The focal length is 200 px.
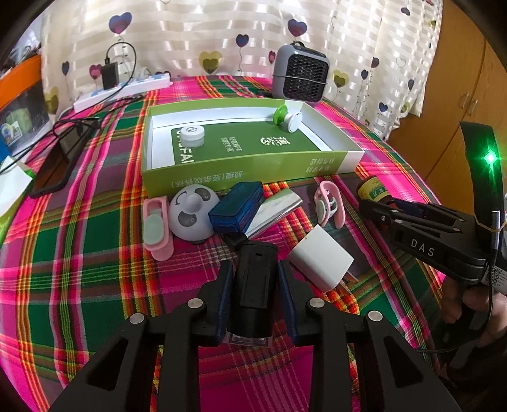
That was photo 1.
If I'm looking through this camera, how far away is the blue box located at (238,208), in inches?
5.1in

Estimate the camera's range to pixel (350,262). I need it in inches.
4.9in

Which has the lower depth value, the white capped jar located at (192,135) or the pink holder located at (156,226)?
The pink holder

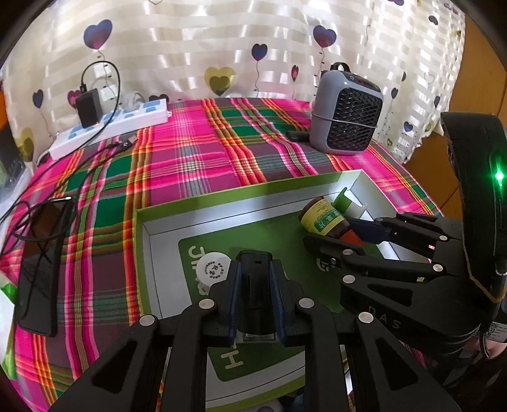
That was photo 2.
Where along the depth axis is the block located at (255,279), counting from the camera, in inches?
4.7in

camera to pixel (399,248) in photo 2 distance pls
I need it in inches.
6.7in

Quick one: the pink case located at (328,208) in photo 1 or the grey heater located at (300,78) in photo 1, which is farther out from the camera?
The grey heater

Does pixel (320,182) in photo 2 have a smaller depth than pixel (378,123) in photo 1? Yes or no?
Yes

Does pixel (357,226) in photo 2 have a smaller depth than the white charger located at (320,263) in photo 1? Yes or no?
No

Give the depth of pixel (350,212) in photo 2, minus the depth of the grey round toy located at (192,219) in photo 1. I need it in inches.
1.7in

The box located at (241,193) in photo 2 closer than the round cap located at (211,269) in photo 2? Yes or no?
No

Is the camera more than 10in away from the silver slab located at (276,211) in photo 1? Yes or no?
No

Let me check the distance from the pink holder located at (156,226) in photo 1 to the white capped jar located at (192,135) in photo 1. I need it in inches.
4.7in

